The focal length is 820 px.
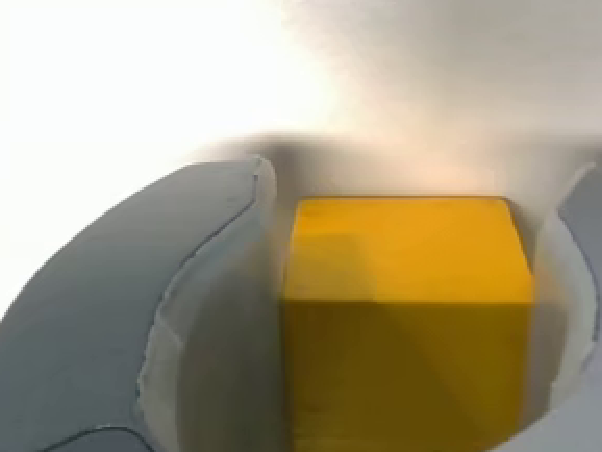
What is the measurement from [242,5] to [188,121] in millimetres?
26

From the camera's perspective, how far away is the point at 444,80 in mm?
152

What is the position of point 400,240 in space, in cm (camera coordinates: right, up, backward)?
(1.7, -0.3, -14.3)

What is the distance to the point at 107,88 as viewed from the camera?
160 mm

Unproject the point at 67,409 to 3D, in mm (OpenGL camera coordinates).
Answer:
(-23, -18, -78)

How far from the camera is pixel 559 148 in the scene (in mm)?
156

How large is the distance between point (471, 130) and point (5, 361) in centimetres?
10.0

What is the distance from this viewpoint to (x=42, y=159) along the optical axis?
169mm

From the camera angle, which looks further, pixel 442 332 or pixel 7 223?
pixel 7 223

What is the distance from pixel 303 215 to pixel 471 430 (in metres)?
0.050

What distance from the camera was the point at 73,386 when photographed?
0.081 m

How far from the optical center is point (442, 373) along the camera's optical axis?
128 millimetres

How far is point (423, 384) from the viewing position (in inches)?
5.05

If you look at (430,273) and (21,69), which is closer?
(430,273)

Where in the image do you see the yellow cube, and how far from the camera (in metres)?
(407,336), 0.126 metres

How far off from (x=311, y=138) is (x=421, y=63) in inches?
1.01

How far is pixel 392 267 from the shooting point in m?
0.134

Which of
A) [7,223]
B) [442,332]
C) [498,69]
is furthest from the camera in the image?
[7,223]
